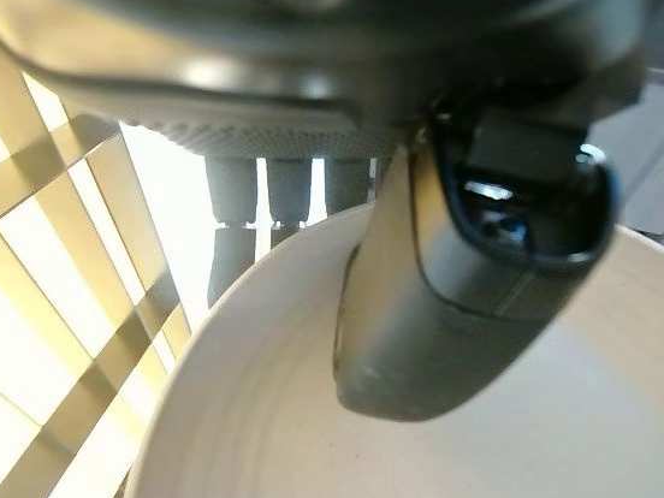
Question: How much distance separates the camera from point (260, 463)?
A) 3.9 inches
B) 7.8 inches
Answer: A)

Question: How far into the scene is point (561, 134), counting from the camera?
A) 0.9 inches
B) 2.0 inches
C) 1.3 inches
Answer: B)

Question: what depth is point (249, 138) at
A) 2.1 inches
B) 6.3 inches
C) 3.0 inches
D) 4.4 inches
Answer: C)

